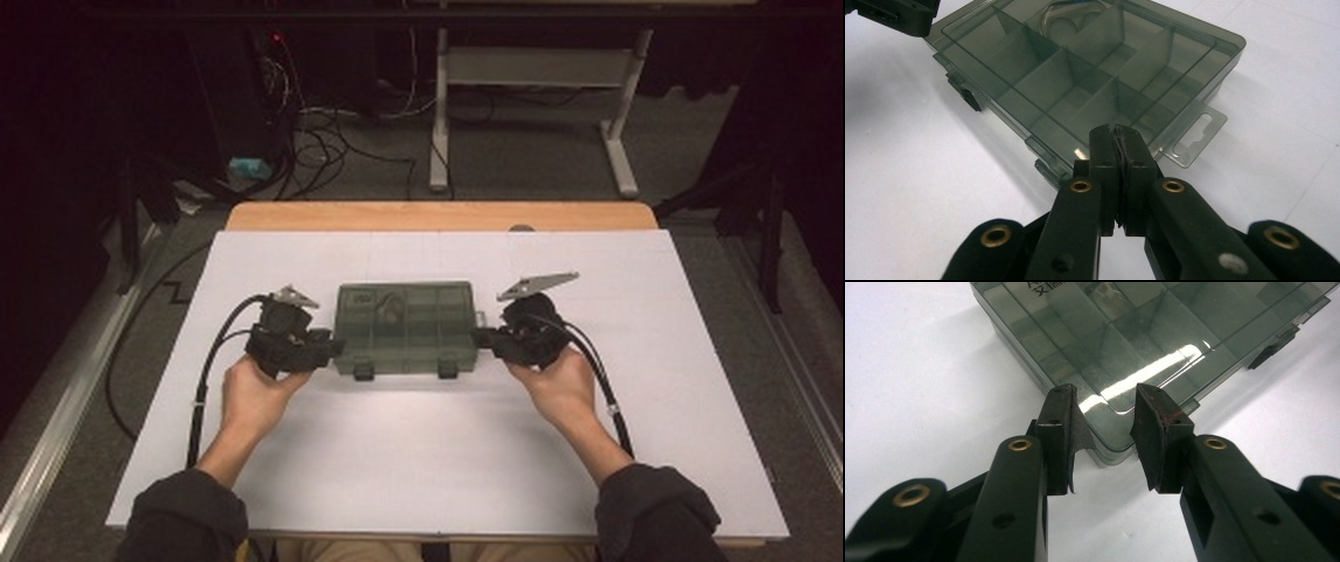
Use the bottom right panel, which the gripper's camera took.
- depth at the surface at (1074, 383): 13cm.
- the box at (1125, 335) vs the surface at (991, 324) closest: The box at (1125, 335).
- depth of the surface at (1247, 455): 17cm.
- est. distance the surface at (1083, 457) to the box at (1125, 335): 8cm.
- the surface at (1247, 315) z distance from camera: 16cm.
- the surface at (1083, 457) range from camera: 16cm.
